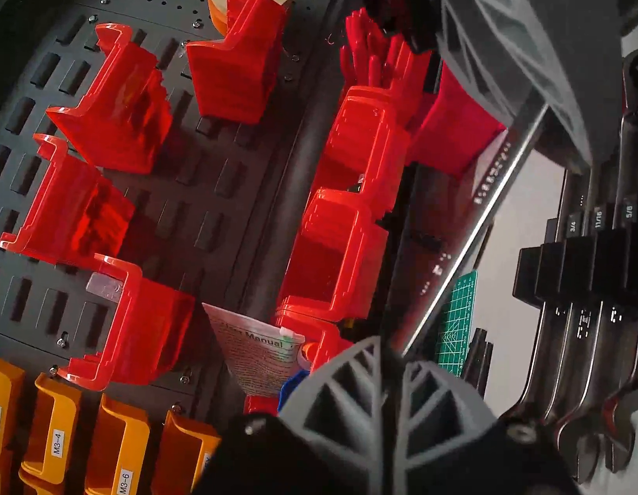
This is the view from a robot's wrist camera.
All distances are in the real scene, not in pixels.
<question>Please estimate how far pixel 166,241 lies from pixel 617,20.</question>
<answer>About 49 cm</answer>
<question>In terms of distance from the camera, by what margin does pixel 580,282 exceed pixel 506,93?</question>
<answer>About 6 cm</answer>
<question>Along the viewing direction, how far away is pixel 166,241?</question>
<answer>About 48 cm</answer>
<question>Find the depth of pixel 567,213.</question>
<answer>About 19 cm</answer>
<question>What's the z-distance of pixel 95,184 from the camera?</question>
<answer>About 35 cm</answer>
<question>For this image, determine the depth of pixel 617,20.</question>
<answer>About 6 cm</answer>
